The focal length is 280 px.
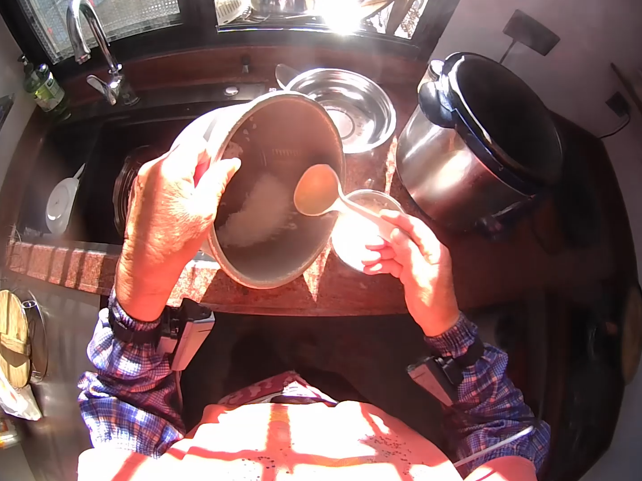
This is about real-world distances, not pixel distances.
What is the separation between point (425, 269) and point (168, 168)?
258 millimetres

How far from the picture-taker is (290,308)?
44.8 centimetres

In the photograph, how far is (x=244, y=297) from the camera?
443mm

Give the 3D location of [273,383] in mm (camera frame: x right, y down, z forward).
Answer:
(-84, 260, 445)

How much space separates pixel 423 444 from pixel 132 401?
0.316 meters

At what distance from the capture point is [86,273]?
409 mm

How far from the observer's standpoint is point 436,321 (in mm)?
265

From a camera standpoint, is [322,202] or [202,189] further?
[322,202]

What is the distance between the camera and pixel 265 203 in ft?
1.499

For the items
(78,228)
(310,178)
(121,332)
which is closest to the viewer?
(121,332)

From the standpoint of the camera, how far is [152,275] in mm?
170

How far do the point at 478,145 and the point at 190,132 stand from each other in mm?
353

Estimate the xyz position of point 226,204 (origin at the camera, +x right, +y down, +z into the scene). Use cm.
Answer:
(-15.3, -5.8, 42.7)

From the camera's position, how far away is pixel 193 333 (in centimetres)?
20.7

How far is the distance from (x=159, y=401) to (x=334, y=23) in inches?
31.48

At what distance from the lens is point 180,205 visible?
17.4cm

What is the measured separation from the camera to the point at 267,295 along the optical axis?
45.1 cm

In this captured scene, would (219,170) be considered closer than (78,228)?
Yes

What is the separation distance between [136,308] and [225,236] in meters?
0.261

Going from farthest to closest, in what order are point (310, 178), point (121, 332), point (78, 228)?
1. point (78, 228)
2. point (310, 178)
3. point (121, 332)

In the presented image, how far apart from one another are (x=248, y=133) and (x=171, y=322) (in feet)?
1.071

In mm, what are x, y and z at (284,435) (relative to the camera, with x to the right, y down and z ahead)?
(-35, 192, 218)
